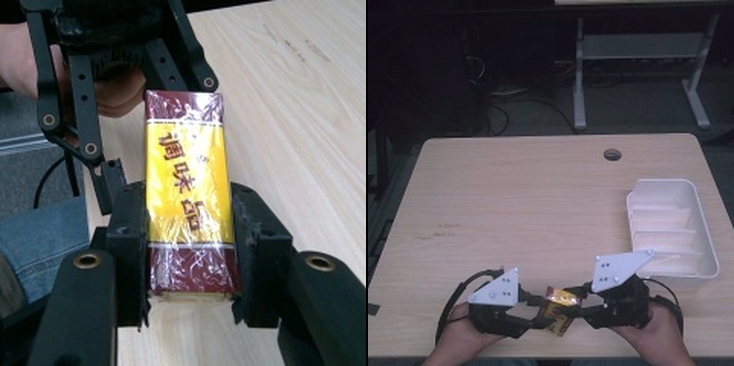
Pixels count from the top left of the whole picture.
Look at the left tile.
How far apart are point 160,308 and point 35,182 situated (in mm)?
1019

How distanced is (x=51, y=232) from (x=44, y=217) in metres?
0.024

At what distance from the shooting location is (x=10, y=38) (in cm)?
23.3

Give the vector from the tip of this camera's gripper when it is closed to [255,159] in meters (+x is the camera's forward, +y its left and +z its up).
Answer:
(0.188, -0.065, 0.027)

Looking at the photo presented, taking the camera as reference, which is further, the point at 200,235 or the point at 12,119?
the point at 12,119

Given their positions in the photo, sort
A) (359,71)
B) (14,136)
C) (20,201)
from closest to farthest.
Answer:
1. (359,71)
2. (20,201)
3. (14,136)

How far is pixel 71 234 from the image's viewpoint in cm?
35.1

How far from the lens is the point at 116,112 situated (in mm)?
223

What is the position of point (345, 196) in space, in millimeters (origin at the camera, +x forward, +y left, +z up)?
(276, -128, -10)

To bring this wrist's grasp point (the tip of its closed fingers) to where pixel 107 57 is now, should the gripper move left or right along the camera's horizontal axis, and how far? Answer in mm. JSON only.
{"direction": "left", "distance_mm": 37}

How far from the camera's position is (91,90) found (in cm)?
15.4

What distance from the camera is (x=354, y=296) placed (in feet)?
0.207

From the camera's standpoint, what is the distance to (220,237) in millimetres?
89

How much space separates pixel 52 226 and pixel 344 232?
0.280m

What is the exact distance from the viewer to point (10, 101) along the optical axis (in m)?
1.379

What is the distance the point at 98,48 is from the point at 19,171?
1.111 meters

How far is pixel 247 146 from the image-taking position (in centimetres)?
30.9

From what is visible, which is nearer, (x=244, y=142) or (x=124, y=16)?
(x=124, y=16)

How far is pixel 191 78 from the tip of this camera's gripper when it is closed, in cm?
8.5

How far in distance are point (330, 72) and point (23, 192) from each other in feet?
3.272

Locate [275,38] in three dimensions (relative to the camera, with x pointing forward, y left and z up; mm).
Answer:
(431, -115, 182)

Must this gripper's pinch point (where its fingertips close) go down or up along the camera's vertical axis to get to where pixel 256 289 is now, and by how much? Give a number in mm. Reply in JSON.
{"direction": "down", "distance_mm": 18}

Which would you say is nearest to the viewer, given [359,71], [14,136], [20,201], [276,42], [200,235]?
[200,235]

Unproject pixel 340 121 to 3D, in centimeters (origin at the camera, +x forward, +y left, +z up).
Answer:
(33.2, -15.0, 5.9)

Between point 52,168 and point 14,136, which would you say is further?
point 14,136

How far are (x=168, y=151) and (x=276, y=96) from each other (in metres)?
0.287

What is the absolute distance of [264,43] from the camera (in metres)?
0.424
